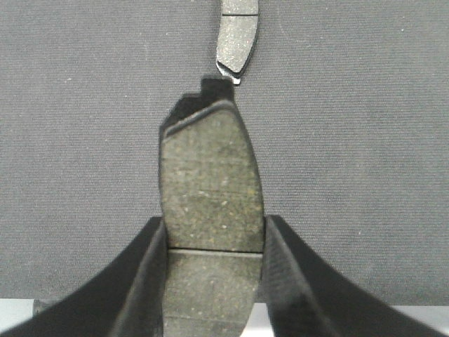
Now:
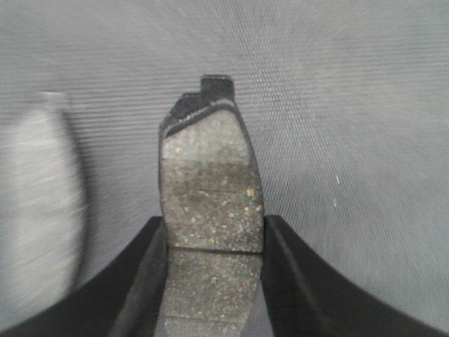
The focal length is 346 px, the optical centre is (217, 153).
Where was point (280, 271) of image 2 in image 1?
on the gripper
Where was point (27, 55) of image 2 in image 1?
out of view
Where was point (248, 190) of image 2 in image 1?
moved
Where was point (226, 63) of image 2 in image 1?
out of view
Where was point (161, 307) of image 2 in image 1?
on the gripper
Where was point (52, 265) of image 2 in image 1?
[248, 46]
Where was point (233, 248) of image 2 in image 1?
moved
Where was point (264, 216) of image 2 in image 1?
on the gripper
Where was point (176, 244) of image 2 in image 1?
moved
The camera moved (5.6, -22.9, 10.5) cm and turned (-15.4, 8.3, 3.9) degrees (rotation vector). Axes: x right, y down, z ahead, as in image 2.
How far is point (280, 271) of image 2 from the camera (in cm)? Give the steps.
In image 1: it moves with the camera, so can't triangulate
Depth: about 9.4 cm
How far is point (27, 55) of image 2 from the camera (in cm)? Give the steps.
In image 1: out of view, so can't triangulate
Depth: about 16.4 cm
